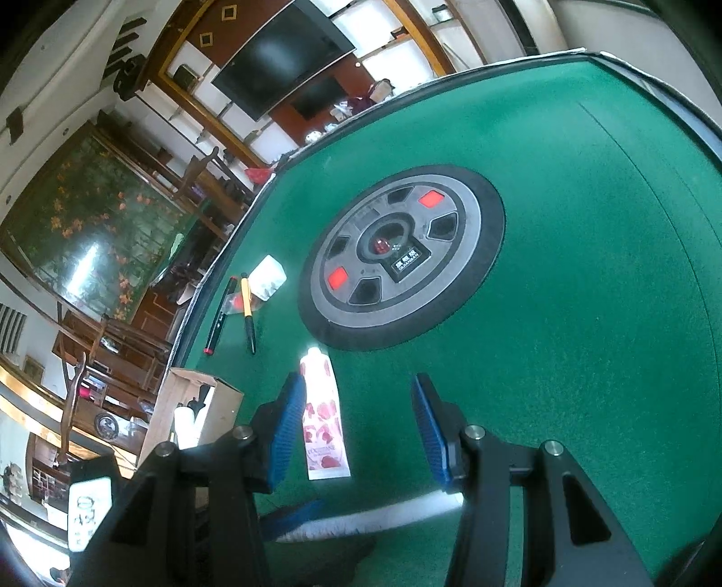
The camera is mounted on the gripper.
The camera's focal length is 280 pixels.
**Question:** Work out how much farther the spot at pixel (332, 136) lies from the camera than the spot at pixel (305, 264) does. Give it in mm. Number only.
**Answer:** 242

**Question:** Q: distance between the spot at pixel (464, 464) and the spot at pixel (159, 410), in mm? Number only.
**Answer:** 449

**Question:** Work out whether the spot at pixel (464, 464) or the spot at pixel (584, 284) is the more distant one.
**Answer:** spot at pixel (584, 284)

